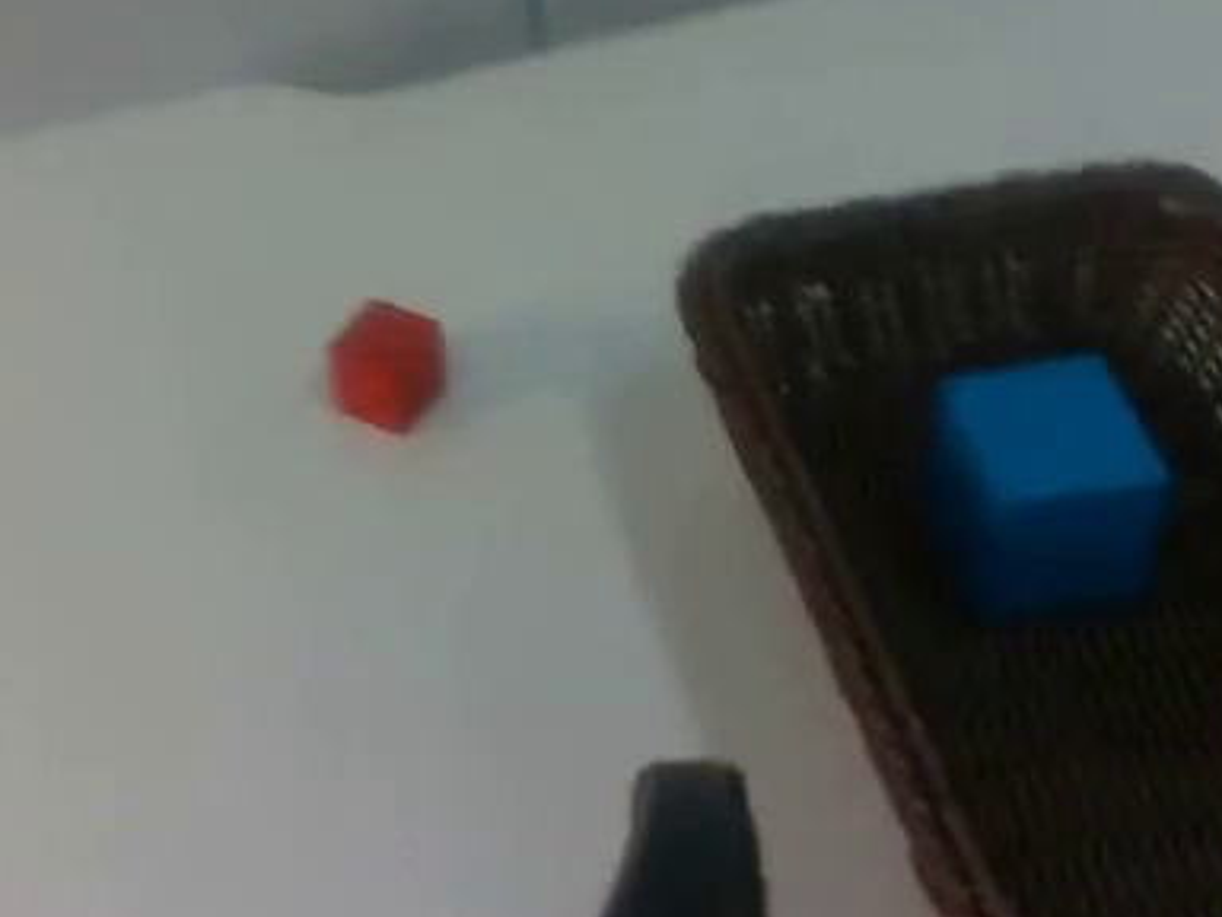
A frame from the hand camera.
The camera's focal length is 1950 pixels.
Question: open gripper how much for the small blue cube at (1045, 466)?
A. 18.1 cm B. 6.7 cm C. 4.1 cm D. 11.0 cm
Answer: B

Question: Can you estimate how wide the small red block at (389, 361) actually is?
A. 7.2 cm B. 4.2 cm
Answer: B

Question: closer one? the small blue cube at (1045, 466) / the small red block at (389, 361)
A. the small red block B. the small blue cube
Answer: B

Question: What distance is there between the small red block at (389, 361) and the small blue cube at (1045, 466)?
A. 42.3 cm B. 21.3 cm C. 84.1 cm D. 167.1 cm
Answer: B

